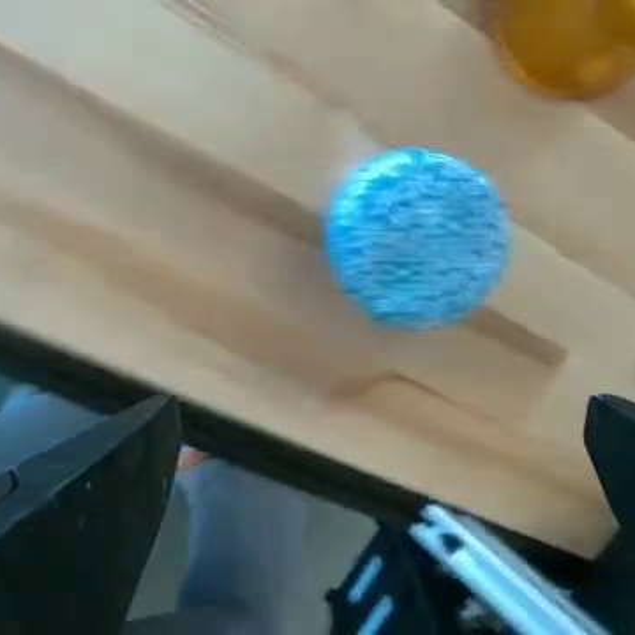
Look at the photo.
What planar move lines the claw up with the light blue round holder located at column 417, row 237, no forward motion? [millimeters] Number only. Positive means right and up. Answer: 14, 14
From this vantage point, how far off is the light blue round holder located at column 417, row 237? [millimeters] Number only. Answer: 189
